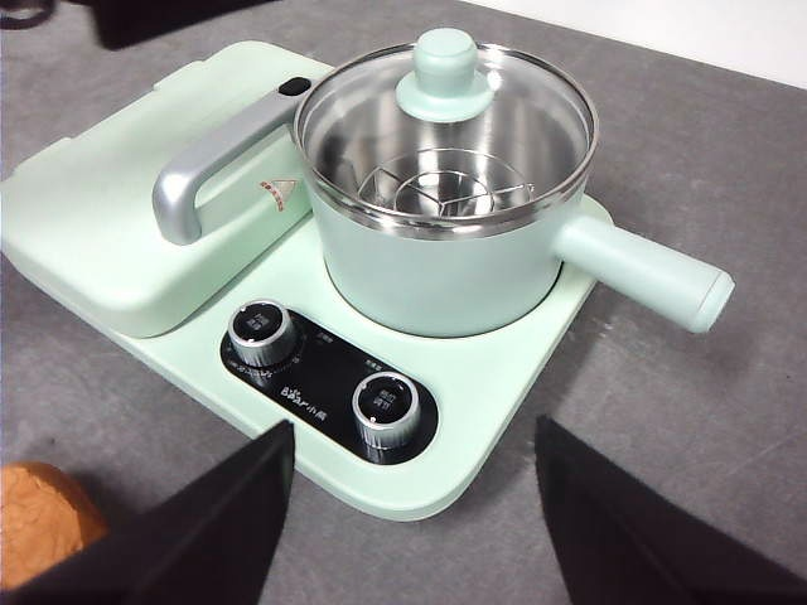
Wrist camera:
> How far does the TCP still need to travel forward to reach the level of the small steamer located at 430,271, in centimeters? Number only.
16.2
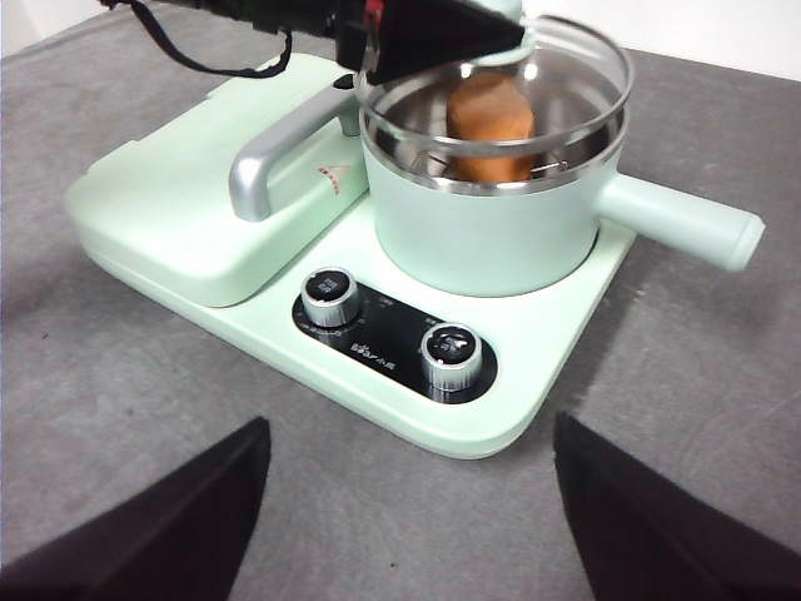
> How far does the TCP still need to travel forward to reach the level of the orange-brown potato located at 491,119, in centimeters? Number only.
24.6
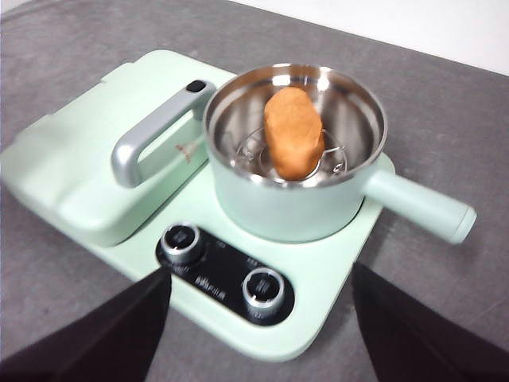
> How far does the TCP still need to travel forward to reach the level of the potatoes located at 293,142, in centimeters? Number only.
19.3
